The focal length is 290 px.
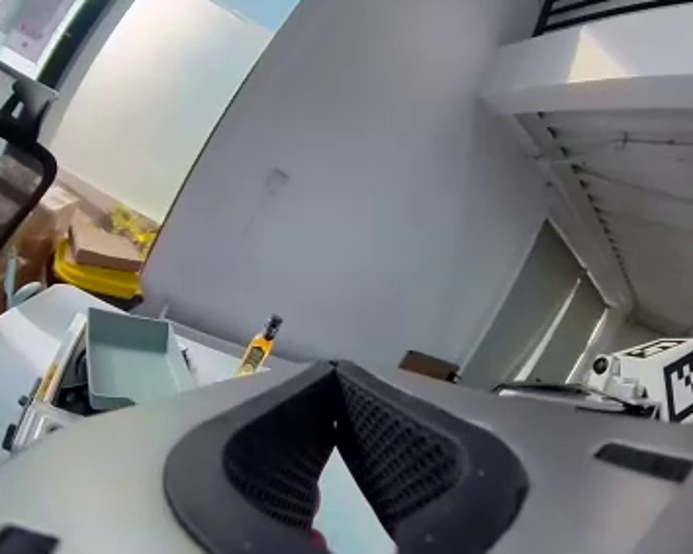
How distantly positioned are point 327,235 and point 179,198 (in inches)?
29.29

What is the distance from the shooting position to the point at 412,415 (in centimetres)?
7.9

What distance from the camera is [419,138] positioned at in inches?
59.68

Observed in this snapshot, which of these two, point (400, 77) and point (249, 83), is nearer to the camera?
point (249, 83)

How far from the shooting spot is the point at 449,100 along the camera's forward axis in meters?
1.507

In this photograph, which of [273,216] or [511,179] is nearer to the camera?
[273,216]

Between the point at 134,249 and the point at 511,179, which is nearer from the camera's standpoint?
the point at 134,249

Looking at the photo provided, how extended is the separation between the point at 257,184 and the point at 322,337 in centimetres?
92.5

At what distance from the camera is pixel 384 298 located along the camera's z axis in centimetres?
178.8

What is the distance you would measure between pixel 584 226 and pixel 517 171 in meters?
1.181

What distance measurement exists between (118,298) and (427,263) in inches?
65.24

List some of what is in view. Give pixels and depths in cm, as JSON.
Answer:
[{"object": "pan", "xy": [128, 359], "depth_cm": 42.4}]

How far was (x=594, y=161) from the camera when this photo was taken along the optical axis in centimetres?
182.7

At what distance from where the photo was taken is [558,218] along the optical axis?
2487 mm

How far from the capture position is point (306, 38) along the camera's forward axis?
110.9 centimetres

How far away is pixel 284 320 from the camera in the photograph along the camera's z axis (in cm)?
158.1

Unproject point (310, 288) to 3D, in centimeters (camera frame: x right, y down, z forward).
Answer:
(-19.2, 6.5, 157.4)

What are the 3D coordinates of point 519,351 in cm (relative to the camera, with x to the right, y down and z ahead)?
(185.7, 84.9, 298.9)
